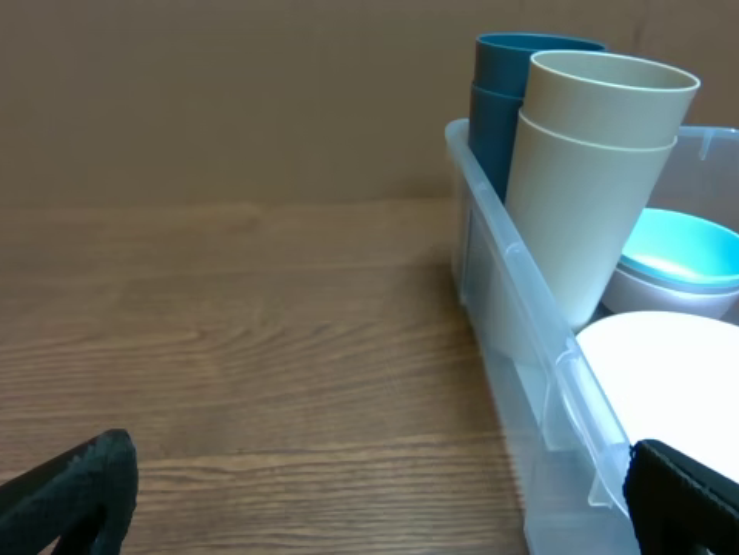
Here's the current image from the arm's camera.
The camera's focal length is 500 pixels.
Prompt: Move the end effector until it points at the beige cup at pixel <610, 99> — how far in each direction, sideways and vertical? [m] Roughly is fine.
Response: 0.11 m to the right and 0.04 m up

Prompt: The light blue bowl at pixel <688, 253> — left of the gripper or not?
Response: no

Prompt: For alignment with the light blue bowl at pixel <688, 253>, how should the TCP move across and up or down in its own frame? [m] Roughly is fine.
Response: 0.26 m to the right and 0.09 m down

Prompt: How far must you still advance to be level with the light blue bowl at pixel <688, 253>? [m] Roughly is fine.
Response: 0.32 m

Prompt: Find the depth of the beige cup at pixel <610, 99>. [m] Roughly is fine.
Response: 0.25 m

